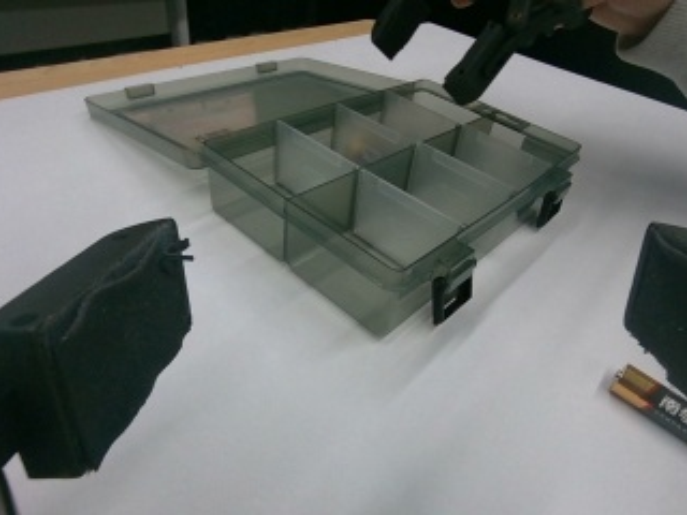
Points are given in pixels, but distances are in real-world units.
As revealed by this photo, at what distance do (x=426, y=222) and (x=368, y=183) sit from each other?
3.7 centimetres

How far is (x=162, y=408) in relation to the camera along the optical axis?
0.172 meters

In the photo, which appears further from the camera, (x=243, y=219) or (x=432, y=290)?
(x=243, y=219)

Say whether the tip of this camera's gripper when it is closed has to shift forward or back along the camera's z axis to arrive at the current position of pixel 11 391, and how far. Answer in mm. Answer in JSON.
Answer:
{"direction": "back", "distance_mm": 50}

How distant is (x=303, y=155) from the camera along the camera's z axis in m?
0.261

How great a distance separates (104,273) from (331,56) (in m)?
0.488

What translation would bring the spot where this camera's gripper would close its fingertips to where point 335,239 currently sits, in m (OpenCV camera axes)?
(-0.020, -0.010, 0.082)

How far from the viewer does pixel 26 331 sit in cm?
5.8

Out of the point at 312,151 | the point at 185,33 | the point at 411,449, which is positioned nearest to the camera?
the point at 411,449

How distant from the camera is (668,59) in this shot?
0.987 feet

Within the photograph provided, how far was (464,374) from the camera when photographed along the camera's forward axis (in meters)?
0.197

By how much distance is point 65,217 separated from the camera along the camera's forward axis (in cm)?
24.8

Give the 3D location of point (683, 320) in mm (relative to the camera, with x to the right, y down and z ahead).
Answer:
(55, 10, 71)

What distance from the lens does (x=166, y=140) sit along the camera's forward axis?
284 millimetres

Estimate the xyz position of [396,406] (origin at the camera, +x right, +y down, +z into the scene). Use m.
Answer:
(0.021, 0.058, 0.182)

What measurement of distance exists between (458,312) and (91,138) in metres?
0.258

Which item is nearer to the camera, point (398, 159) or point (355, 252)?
point (355, 252)

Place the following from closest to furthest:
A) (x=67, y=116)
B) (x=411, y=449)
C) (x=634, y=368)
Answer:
(x=411, y=449), (x=634, y=368), (x=67, y=116)

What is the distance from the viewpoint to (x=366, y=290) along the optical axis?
0.656ft

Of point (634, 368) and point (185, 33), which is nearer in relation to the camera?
point (634, 368)

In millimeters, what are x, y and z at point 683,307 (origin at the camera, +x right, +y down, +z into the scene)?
(55, 8, 71)

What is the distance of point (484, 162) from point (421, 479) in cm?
20.0

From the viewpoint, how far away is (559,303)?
23.8 centimetres

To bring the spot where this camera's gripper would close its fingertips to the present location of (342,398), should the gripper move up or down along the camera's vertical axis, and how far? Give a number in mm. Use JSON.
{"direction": "down", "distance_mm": 53}

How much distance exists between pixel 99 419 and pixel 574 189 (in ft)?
1.151

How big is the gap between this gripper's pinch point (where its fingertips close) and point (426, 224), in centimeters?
11.4

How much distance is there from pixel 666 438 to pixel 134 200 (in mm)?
283
